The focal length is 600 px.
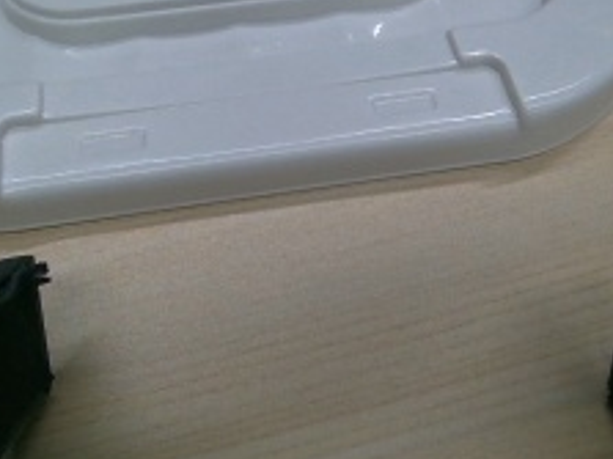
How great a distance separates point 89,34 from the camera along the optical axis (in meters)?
0.123

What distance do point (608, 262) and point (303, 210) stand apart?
0.057 m

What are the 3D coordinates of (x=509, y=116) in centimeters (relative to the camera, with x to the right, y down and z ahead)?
(3.8, -2.1, 11.3)

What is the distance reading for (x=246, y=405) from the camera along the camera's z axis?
0.098 meters

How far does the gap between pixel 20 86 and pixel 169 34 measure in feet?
0.105

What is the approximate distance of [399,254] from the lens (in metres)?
0.112

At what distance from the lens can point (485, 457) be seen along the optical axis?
96 millimetres

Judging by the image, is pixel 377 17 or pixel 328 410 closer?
pixel 328 410

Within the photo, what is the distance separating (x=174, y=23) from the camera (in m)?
0.124

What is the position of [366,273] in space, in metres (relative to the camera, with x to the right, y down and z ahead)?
(0.011, 0.008, 0.110)

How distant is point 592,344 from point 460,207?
34 mm

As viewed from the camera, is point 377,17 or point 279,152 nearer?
point 279,152

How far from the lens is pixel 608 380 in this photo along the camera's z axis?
0.099 metres

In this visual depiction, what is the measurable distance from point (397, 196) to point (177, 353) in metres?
0.051

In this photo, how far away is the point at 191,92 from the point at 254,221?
28mm

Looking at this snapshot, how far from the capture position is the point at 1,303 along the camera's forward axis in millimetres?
72

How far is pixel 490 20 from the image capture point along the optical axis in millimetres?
131

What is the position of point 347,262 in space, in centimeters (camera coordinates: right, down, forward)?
(0.7, 0.6, 11.1)

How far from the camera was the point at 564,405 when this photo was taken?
0.100m

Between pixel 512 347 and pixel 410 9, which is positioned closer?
pixel 512 347
